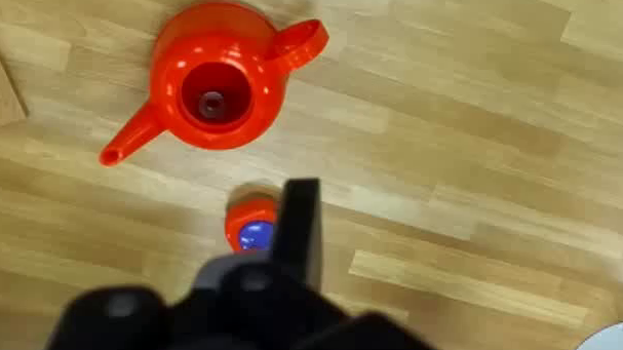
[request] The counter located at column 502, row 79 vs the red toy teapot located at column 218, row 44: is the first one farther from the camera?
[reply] Yes
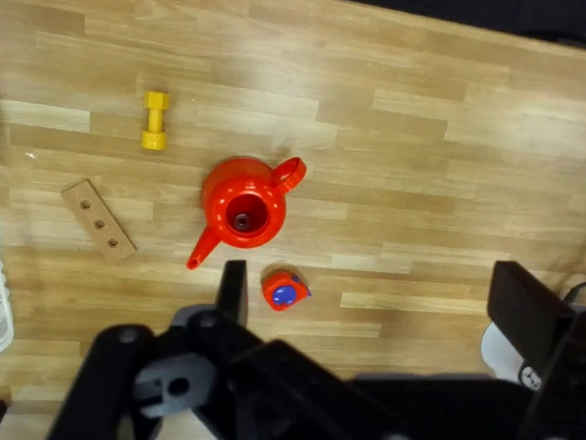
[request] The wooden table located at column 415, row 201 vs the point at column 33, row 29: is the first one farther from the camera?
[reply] Yes
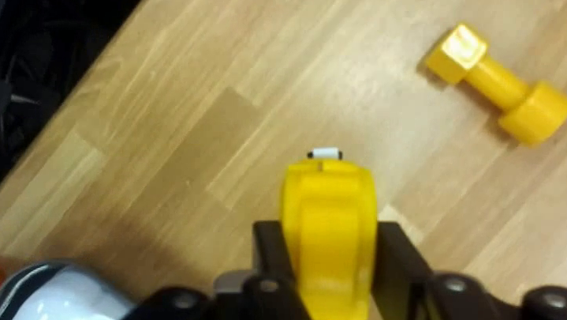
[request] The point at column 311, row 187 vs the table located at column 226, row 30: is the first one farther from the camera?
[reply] No
